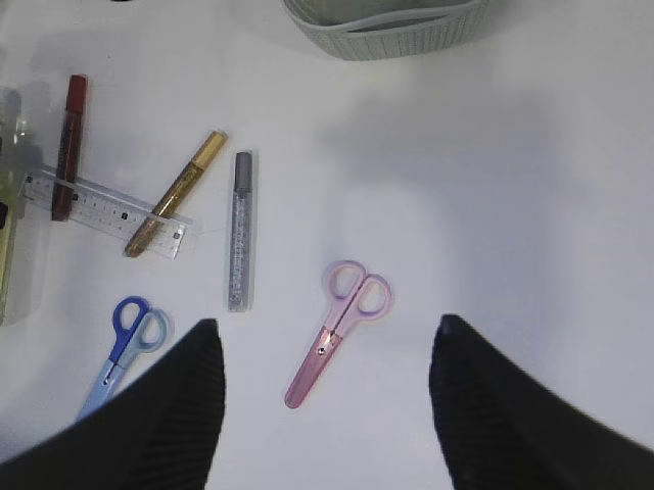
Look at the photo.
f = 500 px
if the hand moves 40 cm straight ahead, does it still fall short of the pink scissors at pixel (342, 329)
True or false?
False.
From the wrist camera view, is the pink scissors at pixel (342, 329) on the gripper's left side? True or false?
False.
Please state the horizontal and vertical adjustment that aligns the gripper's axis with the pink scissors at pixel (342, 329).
Right by 1.8 cm and down by 15.9 cm.
